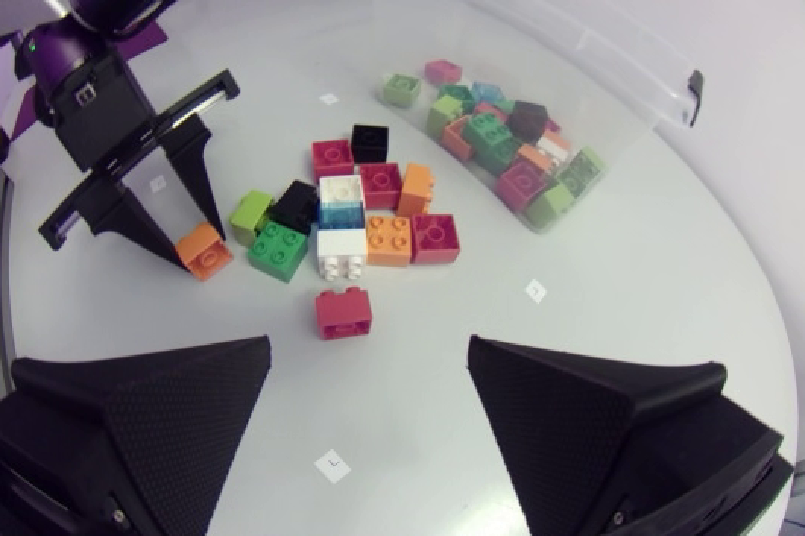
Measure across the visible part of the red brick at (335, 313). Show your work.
Real size ~ 3.2 cm
Edges: (317, 316), (371, 310)
Size in pixels = sqrt((371 - 317)**2 + (316 - 310)**2) = 54 px
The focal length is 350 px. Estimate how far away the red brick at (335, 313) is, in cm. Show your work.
Distance = focal length * real size / size in pixels = 350 * 3.2 / 54 = 20.7 cm
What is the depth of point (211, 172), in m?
0.29
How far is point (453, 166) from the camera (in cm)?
30.9
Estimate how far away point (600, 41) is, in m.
0.12
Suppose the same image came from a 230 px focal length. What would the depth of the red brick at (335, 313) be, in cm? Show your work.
Distance = focal length * real size / size in pixels = 230 * 3.2 / 54 = 13.6 cm
